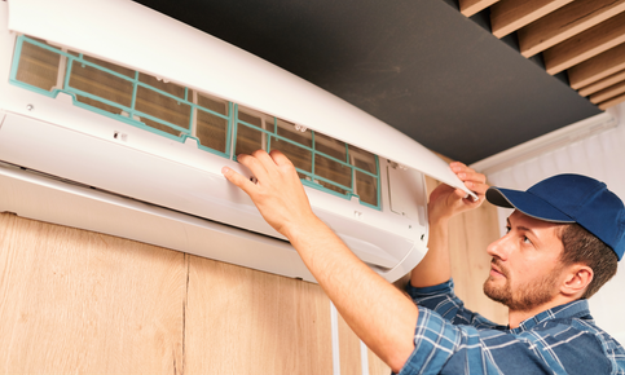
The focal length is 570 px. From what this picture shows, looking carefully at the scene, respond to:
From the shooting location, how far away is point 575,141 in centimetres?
206

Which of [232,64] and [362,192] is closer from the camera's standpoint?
[232,64]

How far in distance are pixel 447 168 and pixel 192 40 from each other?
2.39ft

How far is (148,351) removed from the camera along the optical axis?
3.83 ft

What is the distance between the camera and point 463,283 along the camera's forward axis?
1987 mm

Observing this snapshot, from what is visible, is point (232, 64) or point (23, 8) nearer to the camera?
point (23, 8)

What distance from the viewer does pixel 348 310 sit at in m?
0.93

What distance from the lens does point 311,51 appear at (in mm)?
1471

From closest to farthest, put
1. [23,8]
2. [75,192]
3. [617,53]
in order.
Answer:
1. [23,8]
2. [75,192]
3. [617,53]

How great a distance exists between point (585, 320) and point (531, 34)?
0.79m

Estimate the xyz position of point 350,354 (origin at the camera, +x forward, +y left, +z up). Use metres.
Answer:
(1.60, -0.10, -0.47)

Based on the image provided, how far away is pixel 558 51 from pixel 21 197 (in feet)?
4.82

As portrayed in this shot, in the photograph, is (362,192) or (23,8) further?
(362,192)

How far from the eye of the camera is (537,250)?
1.26 meters

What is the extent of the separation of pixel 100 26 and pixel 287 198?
0.45 m

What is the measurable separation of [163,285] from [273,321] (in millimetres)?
328

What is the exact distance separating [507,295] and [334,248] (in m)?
0.49

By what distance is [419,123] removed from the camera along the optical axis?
6.23 ft

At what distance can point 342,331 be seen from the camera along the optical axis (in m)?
1.60

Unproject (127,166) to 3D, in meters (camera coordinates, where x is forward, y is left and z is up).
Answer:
(1.01, 0.33, 0.04)

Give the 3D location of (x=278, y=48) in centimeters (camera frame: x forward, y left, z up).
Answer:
(145, 9, 35)

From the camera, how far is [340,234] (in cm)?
135

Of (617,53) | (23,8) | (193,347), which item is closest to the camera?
(23,8)
